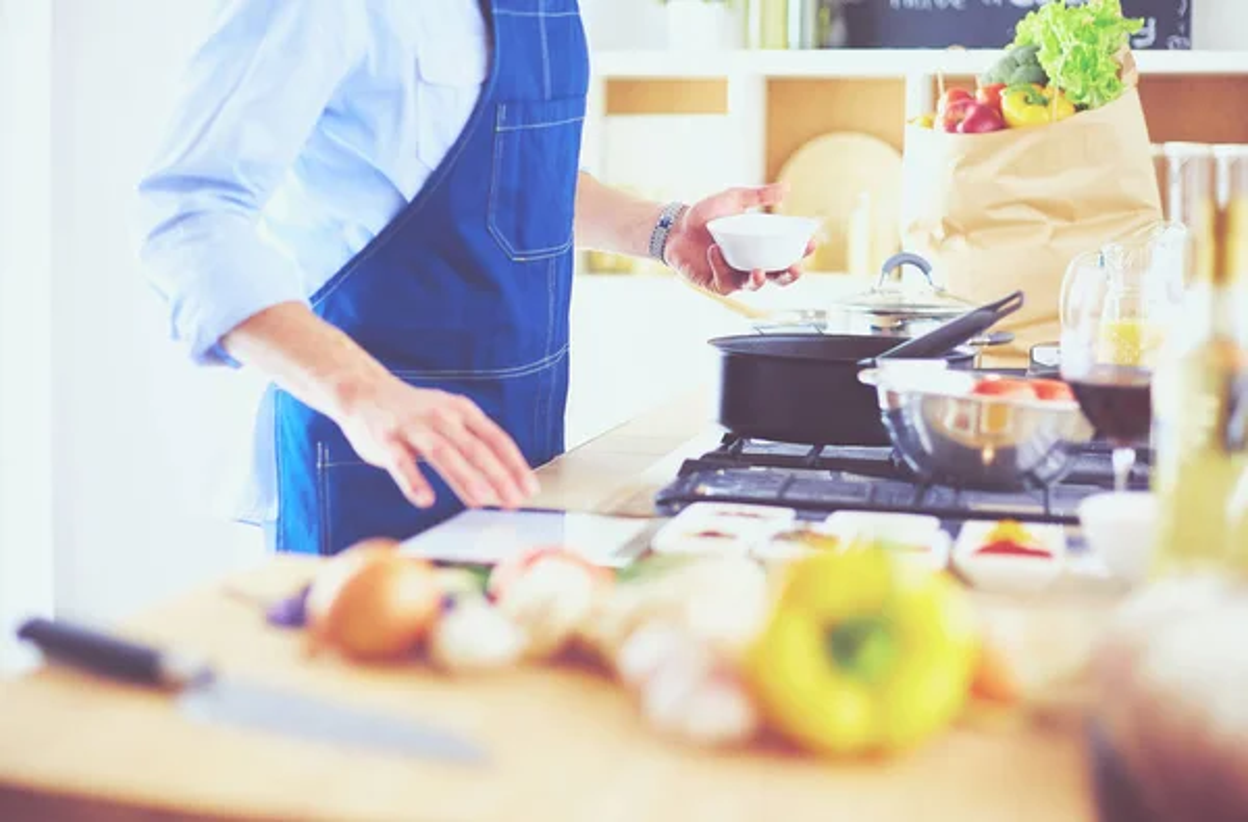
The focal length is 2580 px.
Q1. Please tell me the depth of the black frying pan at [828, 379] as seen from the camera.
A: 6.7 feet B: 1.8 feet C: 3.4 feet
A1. A

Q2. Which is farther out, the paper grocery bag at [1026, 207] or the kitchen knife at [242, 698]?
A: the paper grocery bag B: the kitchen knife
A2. A

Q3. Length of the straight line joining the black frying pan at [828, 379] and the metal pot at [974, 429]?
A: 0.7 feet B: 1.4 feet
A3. A

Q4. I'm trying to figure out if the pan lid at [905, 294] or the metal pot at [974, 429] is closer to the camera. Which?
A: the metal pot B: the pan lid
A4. A

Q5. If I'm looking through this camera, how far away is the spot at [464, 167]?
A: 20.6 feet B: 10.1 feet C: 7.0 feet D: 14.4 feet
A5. C

